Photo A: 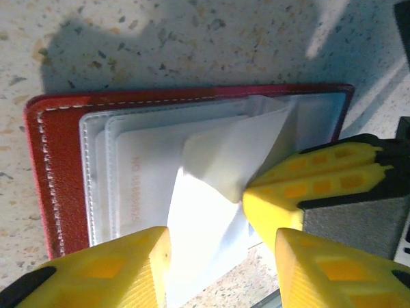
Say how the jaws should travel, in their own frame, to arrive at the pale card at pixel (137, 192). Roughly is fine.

Travel 3 centimeters to the left, 1 centimeter up and 1 centimeter forward.

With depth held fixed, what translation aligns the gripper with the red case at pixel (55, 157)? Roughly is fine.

5 centimeters to the left and 3 centimeters up to line up with the red case at pixel (55, 157).

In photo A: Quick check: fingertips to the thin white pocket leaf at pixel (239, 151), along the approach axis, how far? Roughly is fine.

Looks like 4 centimeters.

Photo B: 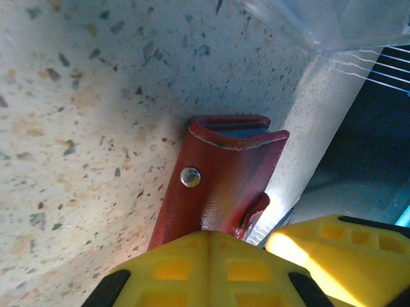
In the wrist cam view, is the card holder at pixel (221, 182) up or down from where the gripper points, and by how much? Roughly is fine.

Shift 3 centimeters up to line up.

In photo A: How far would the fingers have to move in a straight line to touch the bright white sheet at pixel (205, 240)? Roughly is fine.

Approximately 4 centimeters.

